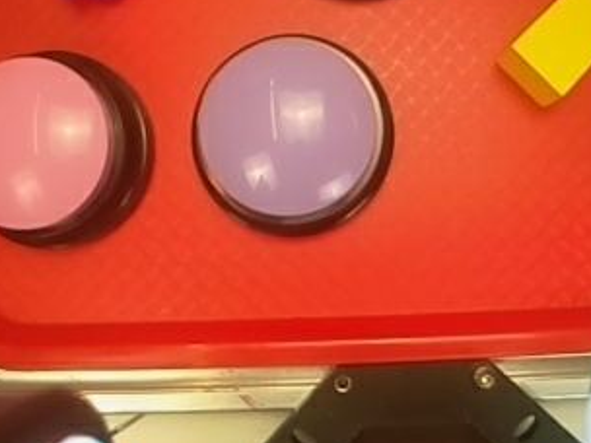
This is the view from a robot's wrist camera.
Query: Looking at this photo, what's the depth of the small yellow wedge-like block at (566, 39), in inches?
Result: 9.9
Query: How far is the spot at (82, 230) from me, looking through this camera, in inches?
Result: 10.5
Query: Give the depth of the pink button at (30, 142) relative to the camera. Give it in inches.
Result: 9.8
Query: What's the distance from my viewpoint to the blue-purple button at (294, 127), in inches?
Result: 9.7
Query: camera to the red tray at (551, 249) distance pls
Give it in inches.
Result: 10.6
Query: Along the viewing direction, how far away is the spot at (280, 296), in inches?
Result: 11.0
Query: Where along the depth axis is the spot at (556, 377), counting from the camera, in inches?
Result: 10.5
